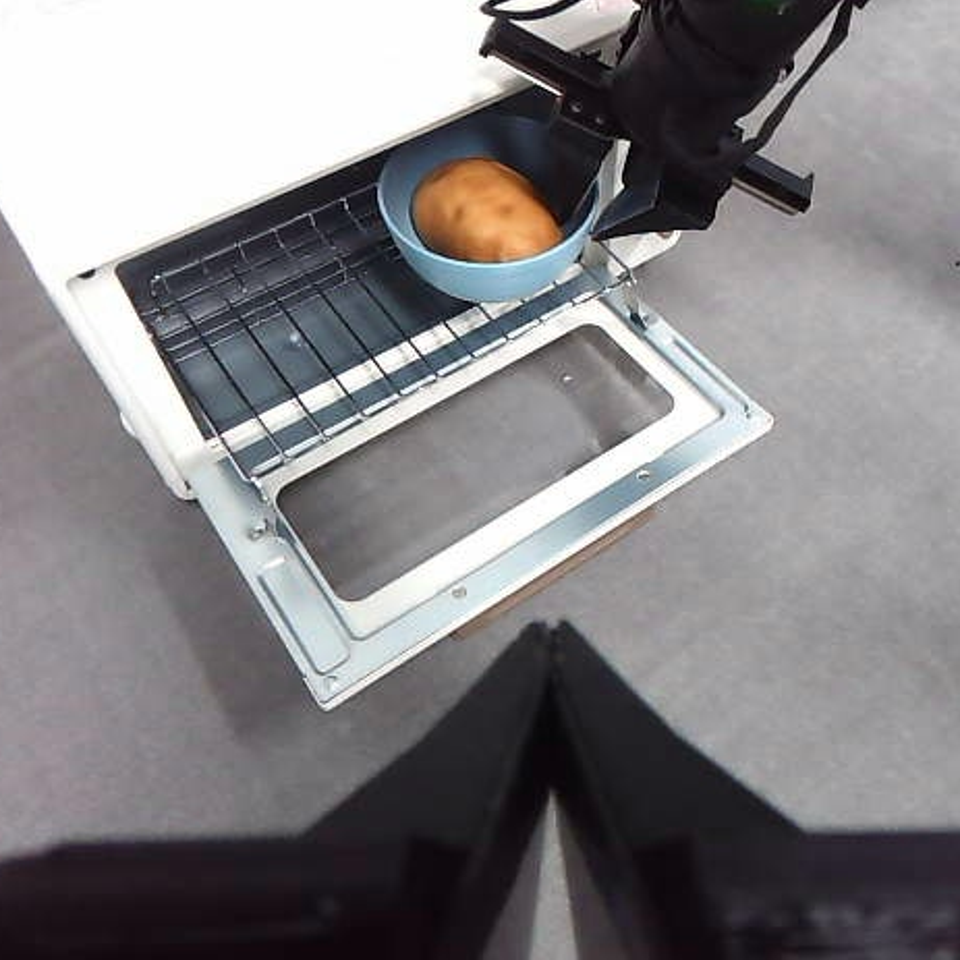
Reaching the orange-brown potato seen at (x=486, y=208) means the fingers travel 0.035 m left, 0.022 m up and 0.425 m forward.
